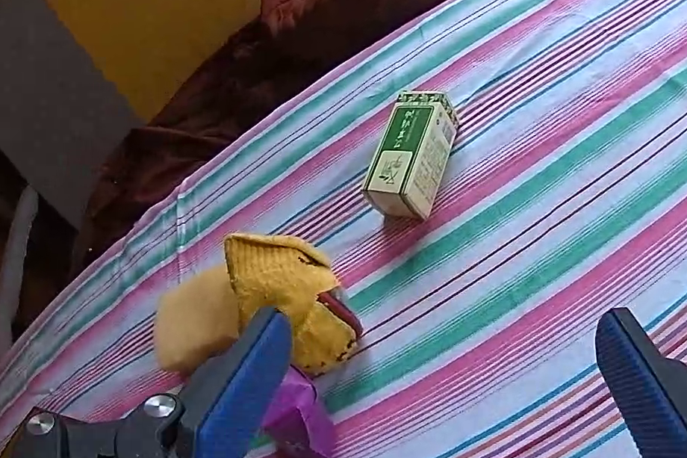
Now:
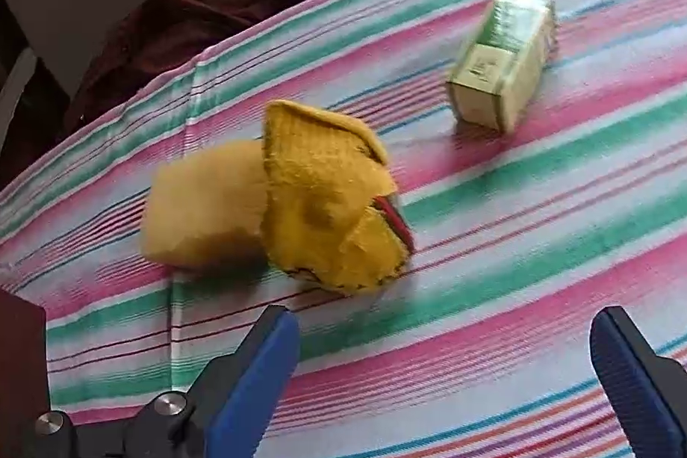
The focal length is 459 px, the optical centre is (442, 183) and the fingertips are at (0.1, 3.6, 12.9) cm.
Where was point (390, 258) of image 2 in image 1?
[340, 338]
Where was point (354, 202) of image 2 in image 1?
[302, 300]
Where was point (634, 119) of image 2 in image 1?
[531, 182]
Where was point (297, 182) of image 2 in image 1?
[255, 293]
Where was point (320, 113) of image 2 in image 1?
[264, 237]
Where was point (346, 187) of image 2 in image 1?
[293, 291]
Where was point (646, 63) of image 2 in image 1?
[539, 124]
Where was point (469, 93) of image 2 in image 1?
[382, 196]
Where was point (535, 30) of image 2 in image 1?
[431, 125]
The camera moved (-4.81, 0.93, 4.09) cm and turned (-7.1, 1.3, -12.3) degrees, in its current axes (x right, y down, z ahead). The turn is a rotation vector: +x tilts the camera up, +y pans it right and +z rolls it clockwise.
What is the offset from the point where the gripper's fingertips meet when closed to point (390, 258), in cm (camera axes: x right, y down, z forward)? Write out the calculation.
In image 1: (340, 338)
Lens distortion: too large to triangulate
Depth by eye ≈ 18.0 cm
Right of the camera = (x − centre x) × depth / focal length = (390 − 442) × 18.0 / 459 = -2.0 cm
Down from the camera = (y − centre y) × depth / focal length = (258 − 183) × 18.0 / 459 = 2.9 cm
From the fingertips = (right, down, depth) − fingertips = (-2.0, 2.9, 18.0) − (0.1, 3.6, 12.9) = (-2.1, -0.7, 5.1) cm
Is that point where the fingertips would close? no
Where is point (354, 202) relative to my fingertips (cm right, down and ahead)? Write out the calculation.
In image 1: (302, 300)
Lens distortion: too large to triangulate
Depth by eye ≈ 17.3 cm
Right of the camera = (x − centre x) × depth / focal length = (354 − 442) × 17.3 / 459 = -3.3 cm
Down from the camera = (y − centre y) × depth / focal length = (202 − 183) × 17.3 / 459 = 0.7 cm
From the fingertips = (right, down, depth) − fingertips = (-3.3, 0.7, 17.3) − (0.1, 3.6, 12.9) = (-3.4, -2.9, 4.4) cm
Is that point where the fingertips would close? no
